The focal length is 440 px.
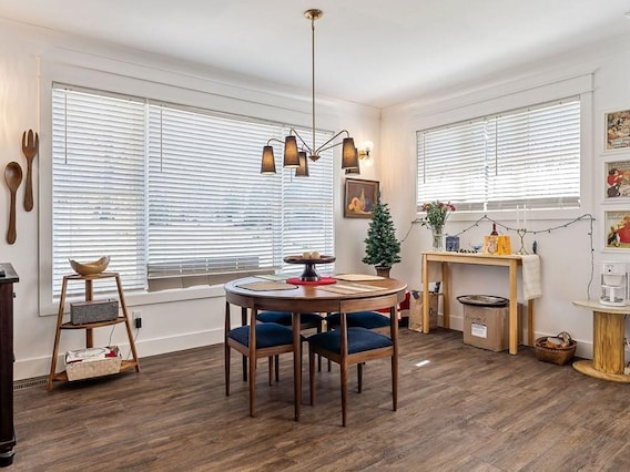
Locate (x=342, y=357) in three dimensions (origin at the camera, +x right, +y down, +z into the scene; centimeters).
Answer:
(15, 70, 254)

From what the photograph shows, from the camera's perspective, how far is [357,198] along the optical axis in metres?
5.41

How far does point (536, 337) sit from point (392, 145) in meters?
2.72

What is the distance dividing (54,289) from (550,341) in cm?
413

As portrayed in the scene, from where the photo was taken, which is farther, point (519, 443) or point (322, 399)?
point (322, 399)

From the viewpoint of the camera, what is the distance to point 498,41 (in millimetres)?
3607

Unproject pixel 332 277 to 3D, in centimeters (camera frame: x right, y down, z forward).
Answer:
(13, 31, 326)

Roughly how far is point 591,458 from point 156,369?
2.93m

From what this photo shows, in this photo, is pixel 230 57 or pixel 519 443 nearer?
pixel 519 443

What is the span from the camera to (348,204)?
5335 millimetres

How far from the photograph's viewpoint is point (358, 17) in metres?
3.17

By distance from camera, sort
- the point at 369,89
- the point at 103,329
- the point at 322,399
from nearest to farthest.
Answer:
1. the point at 322,399
2. the point at 103,329
3. the point at 369,89

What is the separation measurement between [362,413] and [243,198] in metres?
2.49

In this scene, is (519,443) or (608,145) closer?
(519,443)

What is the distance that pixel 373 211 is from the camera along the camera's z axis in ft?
16.9

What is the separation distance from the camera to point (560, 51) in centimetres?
383

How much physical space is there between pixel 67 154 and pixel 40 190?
0.35 meters

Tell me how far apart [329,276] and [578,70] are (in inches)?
111

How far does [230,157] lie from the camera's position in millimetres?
4340

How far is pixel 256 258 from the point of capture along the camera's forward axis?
4.55 m

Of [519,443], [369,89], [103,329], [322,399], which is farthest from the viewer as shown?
[369,89]

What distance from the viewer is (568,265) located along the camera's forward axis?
397cm

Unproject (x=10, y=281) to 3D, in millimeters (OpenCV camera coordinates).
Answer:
(-1477, 223, 2095)
